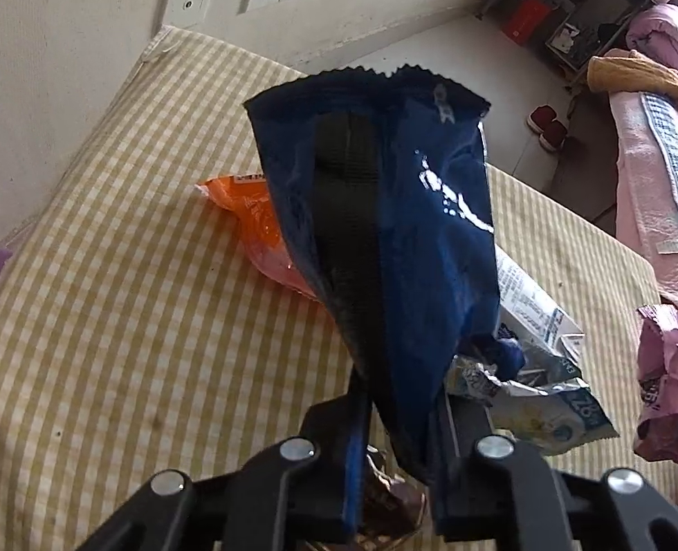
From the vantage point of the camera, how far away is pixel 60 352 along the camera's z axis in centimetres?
16.6

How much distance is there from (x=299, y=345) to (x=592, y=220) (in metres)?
0.805

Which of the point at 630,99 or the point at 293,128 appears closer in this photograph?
the point at 293,128

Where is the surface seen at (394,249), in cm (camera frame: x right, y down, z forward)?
(1.1, -0.5, 8.5)

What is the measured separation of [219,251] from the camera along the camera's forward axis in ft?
0.732

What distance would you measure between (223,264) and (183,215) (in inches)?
1.46

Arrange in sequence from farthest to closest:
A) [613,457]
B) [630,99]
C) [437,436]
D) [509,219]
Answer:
[630,99] → [509,219] → [613,457] → [437,436]

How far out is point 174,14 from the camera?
0.481 m

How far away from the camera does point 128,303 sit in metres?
0.191

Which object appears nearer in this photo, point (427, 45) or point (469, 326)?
point (469, 326)

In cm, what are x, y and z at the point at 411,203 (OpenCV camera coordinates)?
(1.5, -1.4, 8.4)

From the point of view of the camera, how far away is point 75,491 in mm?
141

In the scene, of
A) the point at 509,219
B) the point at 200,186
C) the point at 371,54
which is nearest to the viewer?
the point at 200,186

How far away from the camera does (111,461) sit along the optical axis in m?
0.155

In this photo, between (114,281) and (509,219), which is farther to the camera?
(509,219)

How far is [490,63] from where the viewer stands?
5.210ft

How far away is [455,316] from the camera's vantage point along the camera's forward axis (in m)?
0.089

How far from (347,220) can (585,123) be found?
174.0 centimetres

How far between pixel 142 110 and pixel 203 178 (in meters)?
0.070

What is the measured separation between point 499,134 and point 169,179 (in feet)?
4.321

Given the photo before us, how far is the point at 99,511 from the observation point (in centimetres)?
14.1

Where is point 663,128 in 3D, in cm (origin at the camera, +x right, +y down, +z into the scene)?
(77.8, -35.9, 76.9)

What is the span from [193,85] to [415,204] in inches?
9.95
